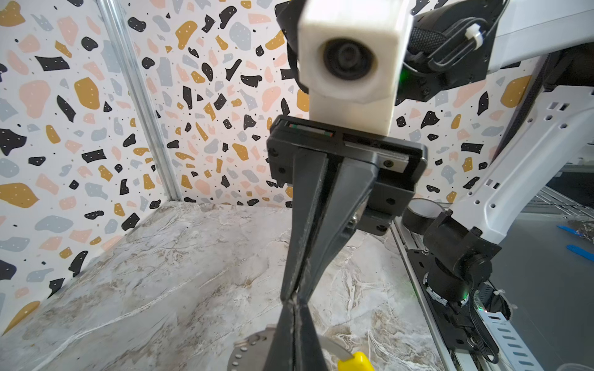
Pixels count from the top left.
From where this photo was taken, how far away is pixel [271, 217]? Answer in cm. 61.6 centimetres.
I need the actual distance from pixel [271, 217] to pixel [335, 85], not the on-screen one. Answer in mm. 553 millimetres.
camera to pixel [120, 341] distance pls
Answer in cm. 34.2 centimetres.
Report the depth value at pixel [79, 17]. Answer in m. 0.478 metres.
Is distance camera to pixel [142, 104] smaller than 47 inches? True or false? True.
